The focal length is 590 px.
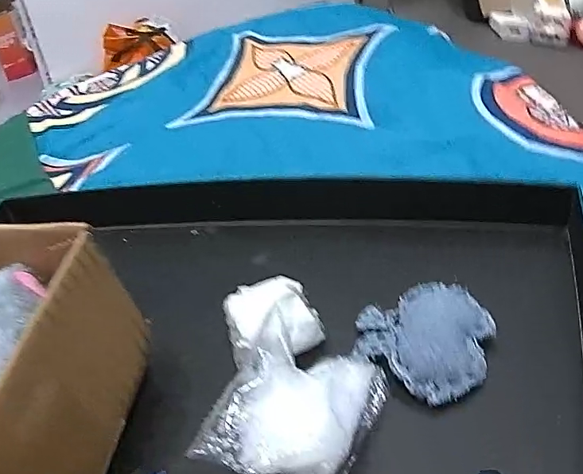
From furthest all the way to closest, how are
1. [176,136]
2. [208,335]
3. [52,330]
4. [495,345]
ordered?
[176,136] → [208,335] → [495,345] → [52,330]

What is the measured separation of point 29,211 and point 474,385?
0.345 metres

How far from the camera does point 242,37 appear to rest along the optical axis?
645mm

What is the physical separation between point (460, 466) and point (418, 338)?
2.56 inches

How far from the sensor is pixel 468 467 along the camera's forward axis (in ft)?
0.783

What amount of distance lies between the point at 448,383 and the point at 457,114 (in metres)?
0.258

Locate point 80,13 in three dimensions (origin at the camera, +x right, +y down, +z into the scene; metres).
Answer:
(-0.572, -0.629, 1.478)

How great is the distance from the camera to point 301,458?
0.743 feet

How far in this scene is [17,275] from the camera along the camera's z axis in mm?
263

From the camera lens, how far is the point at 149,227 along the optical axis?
408mm

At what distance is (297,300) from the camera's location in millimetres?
293

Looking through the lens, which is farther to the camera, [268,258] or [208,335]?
[268,258]

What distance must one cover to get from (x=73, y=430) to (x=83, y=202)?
0.718 ft

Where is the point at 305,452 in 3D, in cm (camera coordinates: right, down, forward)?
(0.5, 8.6, 22.7)

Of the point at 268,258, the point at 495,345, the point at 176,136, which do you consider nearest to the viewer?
the point at 495,345

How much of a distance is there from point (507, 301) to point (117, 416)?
20.8 cm

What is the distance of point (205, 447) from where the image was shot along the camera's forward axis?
0.752 feet

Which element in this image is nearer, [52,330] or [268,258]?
[52,330]

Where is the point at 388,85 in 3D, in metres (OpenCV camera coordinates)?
(0.083, -0.135, 0.507)

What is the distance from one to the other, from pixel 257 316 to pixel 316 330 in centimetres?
3.0

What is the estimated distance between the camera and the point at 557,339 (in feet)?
0.913

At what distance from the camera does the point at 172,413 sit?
0.942 ft

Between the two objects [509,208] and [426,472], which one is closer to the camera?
[426,472]
